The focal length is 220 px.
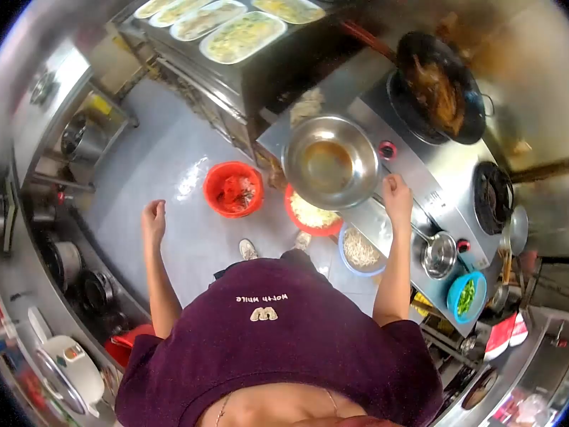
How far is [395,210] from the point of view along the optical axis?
401 millimetres

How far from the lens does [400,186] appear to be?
0.412 m

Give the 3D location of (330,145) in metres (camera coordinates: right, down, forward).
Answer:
(0.143, -0.216, 0.661)

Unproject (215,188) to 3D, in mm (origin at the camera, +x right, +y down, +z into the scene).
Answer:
(-371, -135, 1130)

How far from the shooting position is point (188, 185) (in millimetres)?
1439

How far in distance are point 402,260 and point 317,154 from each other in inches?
16.10

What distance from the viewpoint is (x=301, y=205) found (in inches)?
41.15

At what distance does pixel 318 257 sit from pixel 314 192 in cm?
89.2

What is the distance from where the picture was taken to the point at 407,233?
39.7 cm

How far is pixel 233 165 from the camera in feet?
3.559

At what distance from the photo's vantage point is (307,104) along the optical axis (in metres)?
0.588

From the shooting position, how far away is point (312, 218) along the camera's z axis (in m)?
1.070

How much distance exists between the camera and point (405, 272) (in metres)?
0.384

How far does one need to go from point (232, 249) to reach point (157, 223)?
0.999 metres

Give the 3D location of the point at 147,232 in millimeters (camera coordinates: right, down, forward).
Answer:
(-302, 43, 414)
